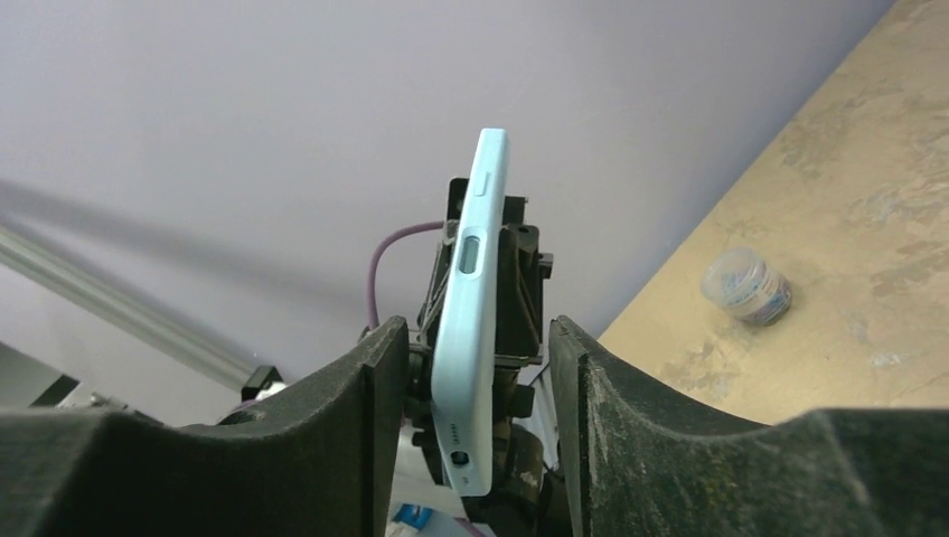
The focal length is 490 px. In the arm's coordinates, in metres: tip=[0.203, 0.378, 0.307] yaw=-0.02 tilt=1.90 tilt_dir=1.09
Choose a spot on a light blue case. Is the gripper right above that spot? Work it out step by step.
Light blue case: at (462, 368)
Where the gripper would land: (478, 325)
Gap right in the image ≈ -0.004 m
Gap up in the image ≈ -0.023 m
Image right, in the arm's axes = (cos(yaw), sin(yaw)) = (cos(-0.02), sin(-0.02)) = (1.000, -0.020)
Image up, in the arm's axes = (-sin(yaw), cos(yaw)) = (0.020, 1.000)
Move = gap right × image right + gap up × image up = -0.004 × (1.000, -0.020) + (-0.023) × (0.020, 1.000) = (-0.004, -0.023) m
Target = tip + move = (0.203, 0.378) + (-0.004, -0.023) = (0.199, 0.355) m
Length of the move = √((-0.004)² + (-0.023)²) = 0.023 m
Lined up (within 0.02 m)? 0.023 ≥ 0.02, so no
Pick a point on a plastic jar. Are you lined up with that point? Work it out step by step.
Plastic jar: at (745, 288)
Where the gripper would land: (478, 325)
Gap right in the image ≈ 0.071 m
Gap up in the image ≈ 0.261 m
Image right, in the arm's axes = (cos(yaw), sin(yaw)) = (cos(-0.02), sin(-0.02)) = (1.000, -0.020)
Image up, in the arm's axes = (-sin(yaw), cos(yaw)) = (0.020, 1.000)
Move = gap right × image right + gap up × image up = 0.071 × (1.000, -0.020) + 0.261 × (0.020, 1.000) = (0.076, 0.260) m
Target = tip + move = (0.203, 0.378) + (0.076, 0.260) = (0.279, 0.638) m
Length of the move = √(0.076² + 0.260²) = 0.271 m
Lined up (within 0.02 m)? 0.271 ≥ 0.02, so no
